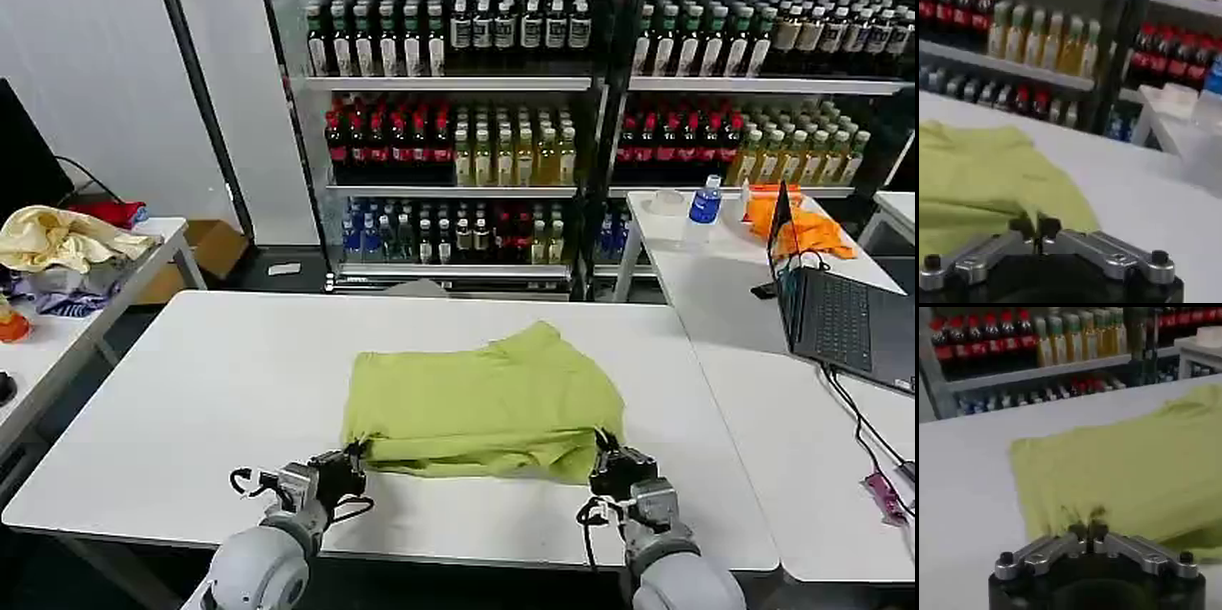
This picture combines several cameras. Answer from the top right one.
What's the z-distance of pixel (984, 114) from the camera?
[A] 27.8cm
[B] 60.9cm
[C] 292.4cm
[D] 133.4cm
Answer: [B] 60.9cm
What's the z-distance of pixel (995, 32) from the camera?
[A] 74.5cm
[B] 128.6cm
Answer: [B] 128.6cm
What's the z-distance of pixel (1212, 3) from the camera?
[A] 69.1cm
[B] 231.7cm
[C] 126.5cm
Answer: [C] 126.5cm
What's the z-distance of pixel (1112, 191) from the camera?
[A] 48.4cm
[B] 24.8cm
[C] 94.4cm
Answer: [A] 48.4cm
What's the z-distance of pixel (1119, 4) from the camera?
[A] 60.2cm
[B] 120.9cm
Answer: [B] 120.9cm
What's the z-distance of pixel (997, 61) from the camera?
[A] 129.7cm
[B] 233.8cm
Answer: [A] 129.7cm
